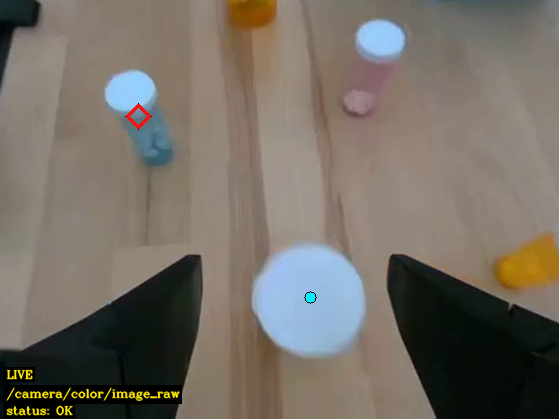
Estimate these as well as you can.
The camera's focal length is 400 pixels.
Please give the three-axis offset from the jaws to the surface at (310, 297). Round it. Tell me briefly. About 1 centimetre right, 4 centimetres down and 4 centimetres forward.
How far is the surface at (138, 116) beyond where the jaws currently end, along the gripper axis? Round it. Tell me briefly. 11 centimetres ahead.
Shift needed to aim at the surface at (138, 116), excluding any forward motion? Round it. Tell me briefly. 7 centimetres left and 3 centimetres up, roughly.
